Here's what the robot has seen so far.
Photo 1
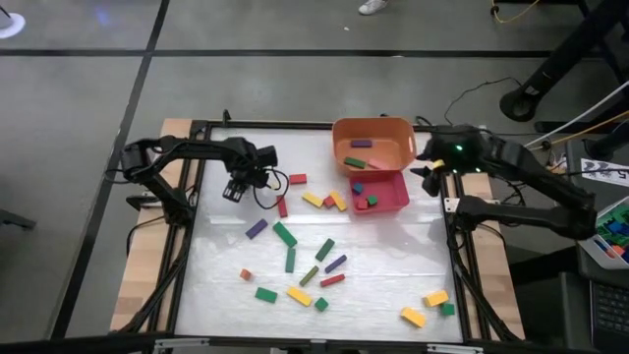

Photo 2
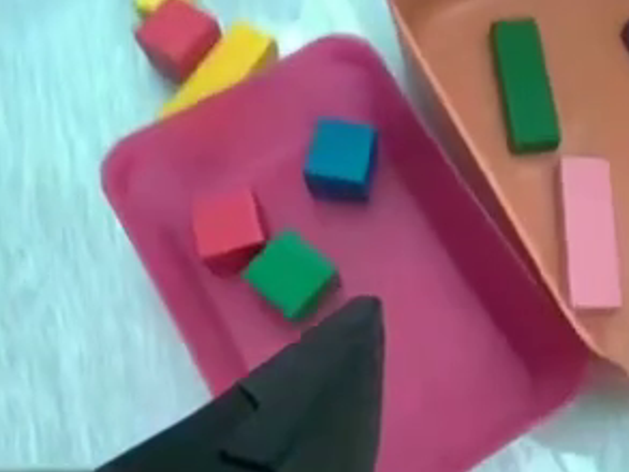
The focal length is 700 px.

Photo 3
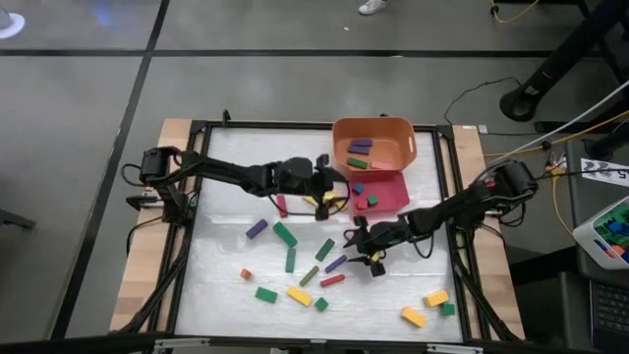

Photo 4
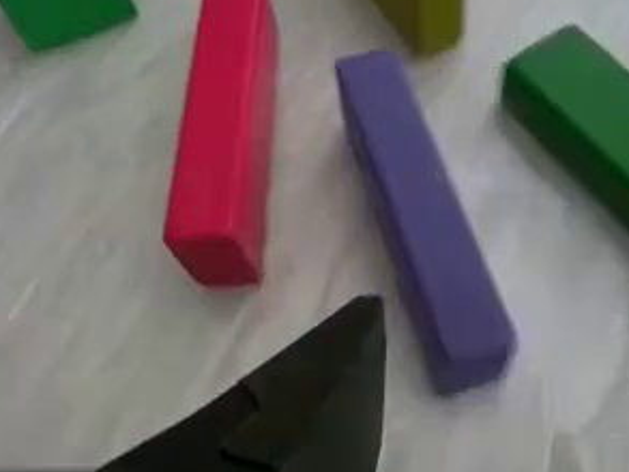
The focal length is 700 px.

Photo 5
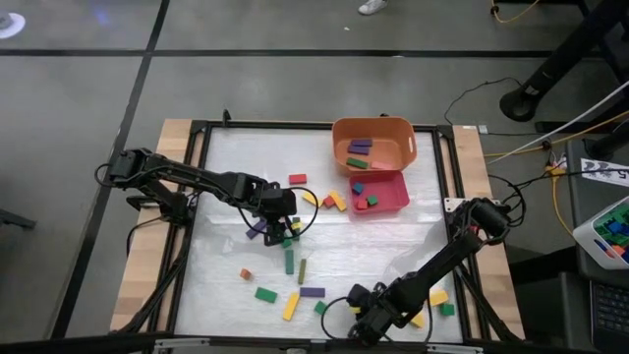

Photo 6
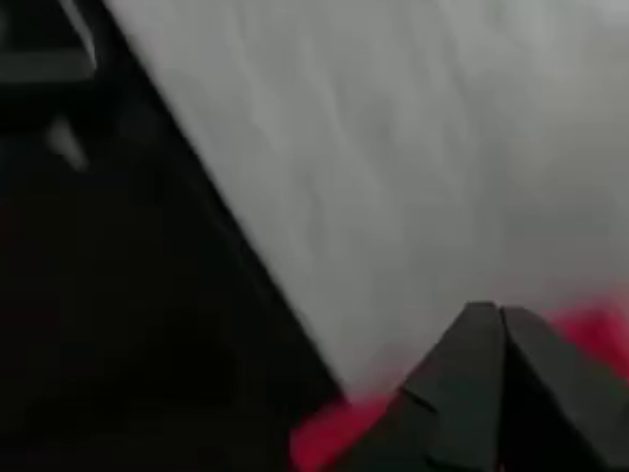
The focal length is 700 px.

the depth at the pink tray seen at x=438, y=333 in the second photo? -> It's about 0.329 m away.
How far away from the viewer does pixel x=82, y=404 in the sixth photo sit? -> That's 0.191 m.
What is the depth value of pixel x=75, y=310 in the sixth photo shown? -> 0.192 m or so.
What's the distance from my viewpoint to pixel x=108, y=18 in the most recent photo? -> Somewhere near 0.177 m.
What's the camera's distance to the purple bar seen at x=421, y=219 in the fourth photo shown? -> Close to 0.142 m.
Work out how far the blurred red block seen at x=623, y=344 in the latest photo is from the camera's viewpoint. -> 0.129 m, roughly.
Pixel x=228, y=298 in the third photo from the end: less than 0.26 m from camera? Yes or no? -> Yes
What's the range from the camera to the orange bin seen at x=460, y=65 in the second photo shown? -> Roughly 0.372 m.
